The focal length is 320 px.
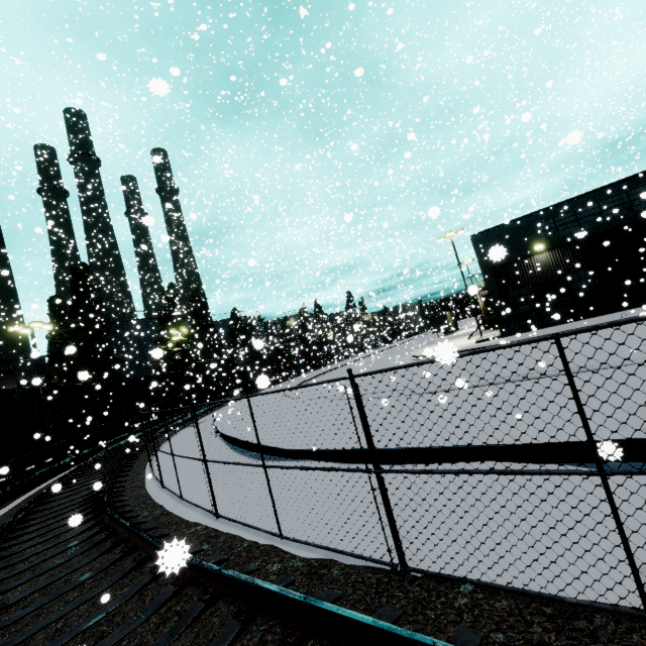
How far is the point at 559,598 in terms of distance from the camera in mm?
2562

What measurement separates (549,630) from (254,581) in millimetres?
2541

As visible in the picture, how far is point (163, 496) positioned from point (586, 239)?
2675 centimetres

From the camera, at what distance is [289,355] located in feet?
151

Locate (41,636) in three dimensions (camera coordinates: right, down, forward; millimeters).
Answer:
(-3257, 3631, 3742)

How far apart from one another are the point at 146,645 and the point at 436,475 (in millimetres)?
4216

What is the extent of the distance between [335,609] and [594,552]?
8.00 ft

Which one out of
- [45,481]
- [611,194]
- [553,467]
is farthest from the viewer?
[611,194]

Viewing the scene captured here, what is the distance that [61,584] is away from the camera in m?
4.82

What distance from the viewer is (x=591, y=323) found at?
18.1m

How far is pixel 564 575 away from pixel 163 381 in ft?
106

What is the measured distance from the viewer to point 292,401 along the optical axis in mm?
19281

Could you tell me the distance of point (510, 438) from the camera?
560cm

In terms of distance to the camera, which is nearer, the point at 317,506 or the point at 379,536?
the point at 379,536

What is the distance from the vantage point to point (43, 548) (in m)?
6.38

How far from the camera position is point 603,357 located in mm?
10766

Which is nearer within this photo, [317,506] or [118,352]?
[317,506]

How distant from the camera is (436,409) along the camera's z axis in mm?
8789

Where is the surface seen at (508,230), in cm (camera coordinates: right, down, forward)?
(1326, -661, 2312)

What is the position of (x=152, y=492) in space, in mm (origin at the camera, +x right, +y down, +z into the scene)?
(-4607, 4580, 8750)

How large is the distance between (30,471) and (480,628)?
24584 mm

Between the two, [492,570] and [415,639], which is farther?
[492,570]

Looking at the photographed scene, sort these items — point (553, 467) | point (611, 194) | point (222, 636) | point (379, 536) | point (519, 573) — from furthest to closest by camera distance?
point (611, 194)
point (553, 467)
point (379, 536)
point (222, 636)
point (519, 573)
